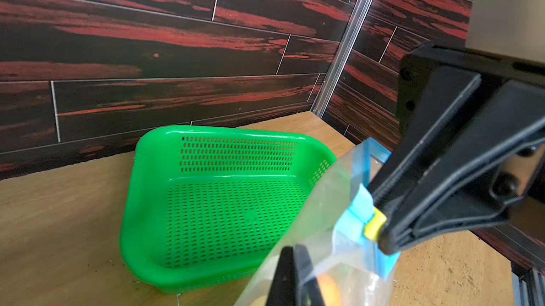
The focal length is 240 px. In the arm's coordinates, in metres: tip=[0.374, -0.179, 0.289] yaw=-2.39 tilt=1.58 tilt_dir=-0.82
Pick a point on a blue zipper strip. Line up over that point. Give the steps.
Blue zipper strip: at (360, 204)
Spot straight below the gripper: below the picture
Offset right in the picture ~ 0.021 m
Offset up in the picture ~ 0.008 m
Picture right, in the arm's axes = (cos(yaw), sin(yaw)) = (cos(-2.39), sin(-2.39)) = (-0.731, -0.683)
Picture up, in the arm's axes = (-sin(yaw), cos(yaw)) = (0.683, -0.731)
Move = offset right * picture right + offset up * picture up = 0.021 * (-0.731, -0.683) + 0.008 * (0.683, -0.731) = (-0.010, -0.020) m
Target = tip + move = (0.374, -0.179) + (-0.010, -0.020) = (0.364, -0.199) m
Length of the move = sqrt((-0.010)**2 + (-0.020)**2) = 0.022 m
Lined up already (within 0.02 m)? 0.022 >= 0.02, so no
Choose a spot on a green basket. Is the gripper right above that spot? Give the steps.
Green basket: at (132, 238)
Spot straight below the gripper: below the picture
Offset right in the picture ~ -0.121 m
Offset up in the picture ~ 0.114 m
Picture right, in the arm's axes = (cos(yaw), sin(yaw)) = (cos(-2.39), sin(-2.39)) = (-0.731, -0.683)
Picture up, in the arm's axes = (-sin(yaw), cos(yaw)) = (0.683, -0.731)
Move = offset right * picture right + offset up * picture up = -0.121 * (-0.731, -0.683) + 0.114 * (0.683, -0.731) = (0.166, -0.001) m
Target = tip + move = (0.374, -0.179) + (0.166, -0.001) = (0.540, -0.180) m
Length of the move = sqrt(0.166**2 + (-0.001)**2) = 0.166 m
Lined up (within 0.02 m)? 0.166 >= 0.02, so no
